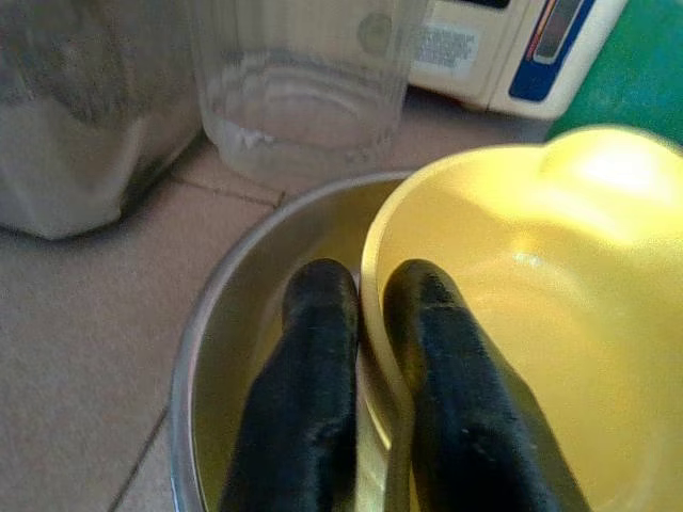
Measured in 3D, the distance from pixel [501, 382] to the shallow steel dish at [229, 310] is 10.5 cm.
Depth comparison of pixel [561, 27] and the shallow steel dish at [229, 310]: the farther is pixel [561, 27].
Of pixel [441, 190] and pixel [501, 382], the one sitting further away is pixel [441, 190].
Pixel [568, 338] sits 14.3 cm from the camera.
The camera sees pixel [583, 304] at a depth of 14.6 cm.
